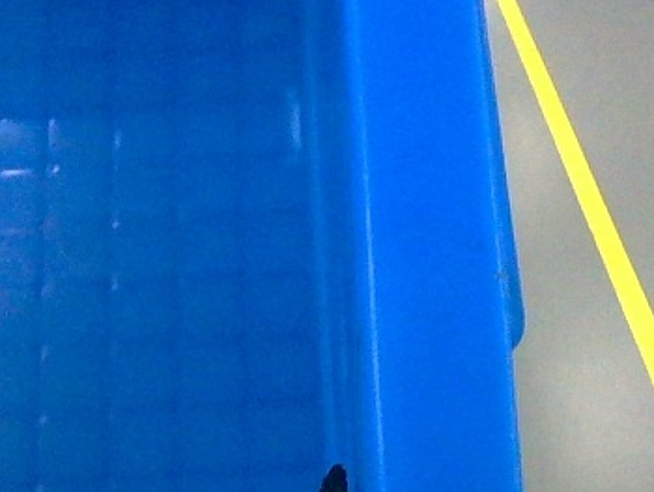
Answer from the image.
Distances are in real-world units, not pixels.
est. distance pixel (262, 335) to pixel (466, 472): 6.6 inches.
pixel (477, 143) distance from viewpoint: 3.3 inches.
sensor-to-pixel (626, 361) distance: 51.6 inches.
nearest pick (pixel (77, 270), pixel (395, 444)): Pixel (395, 444).
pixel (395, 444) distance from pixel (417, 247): 0.8 inches.
